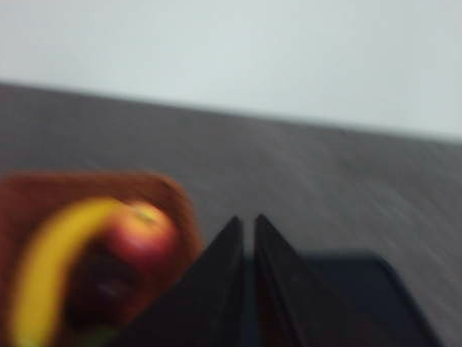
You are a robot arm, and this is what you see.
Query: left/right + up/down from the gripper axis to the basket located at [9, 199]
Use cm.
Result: You'd move 23.7 cm left and 16.4 cm down.
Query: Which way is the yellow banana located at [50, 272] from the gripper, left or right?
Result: That's left.
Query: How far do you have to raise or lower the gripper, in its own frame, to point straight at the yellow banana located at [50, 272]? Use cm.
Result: Move the gripper 19.2 cm down.
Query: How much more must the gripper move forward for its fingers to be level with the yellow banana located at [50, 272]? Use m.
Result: About 0.222 m along the axis.
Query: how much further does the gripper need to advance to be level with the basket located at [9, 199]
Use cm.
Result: Roughly 29.4 cm.
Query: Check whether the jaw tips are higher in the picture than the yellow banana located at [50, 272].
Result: Yes.
